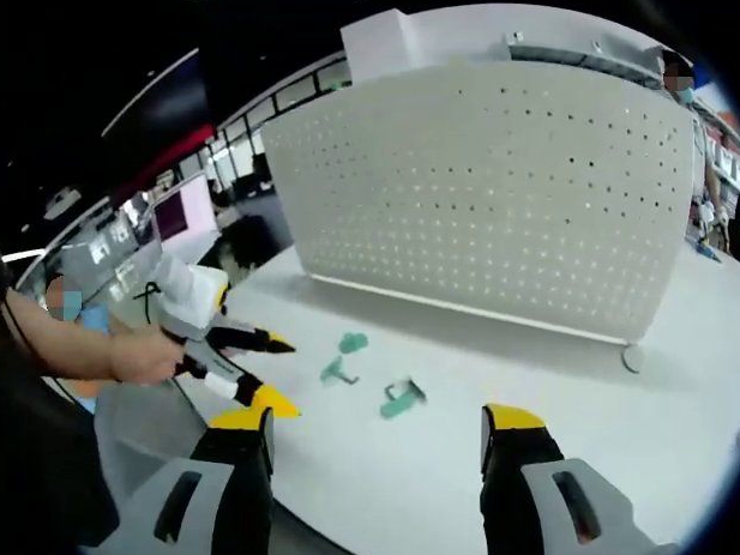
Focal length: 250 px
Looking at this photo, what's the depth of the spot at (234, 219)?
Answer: 104.6 inches
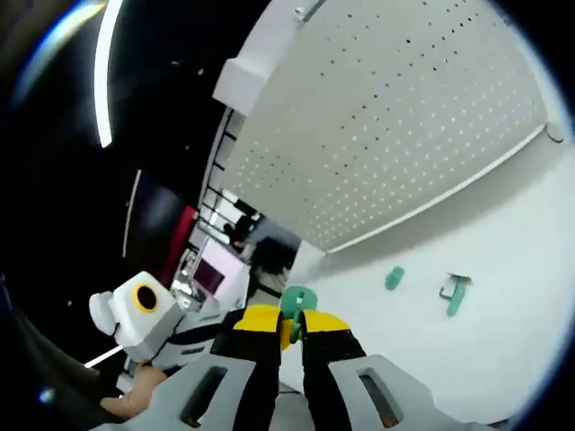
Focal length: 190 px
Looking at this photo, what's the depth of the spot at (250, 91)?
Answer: 87.7 inches
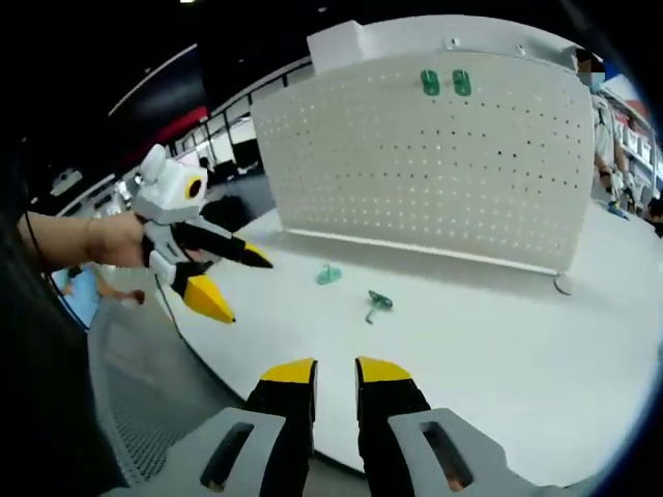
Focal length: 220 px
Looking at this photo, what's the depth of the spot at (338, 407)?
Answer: 7.9 inches
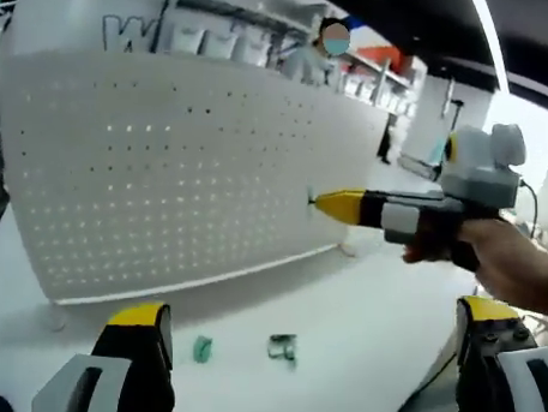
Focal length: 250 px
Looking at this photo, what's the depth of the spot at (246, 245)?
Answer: 18.7 inches
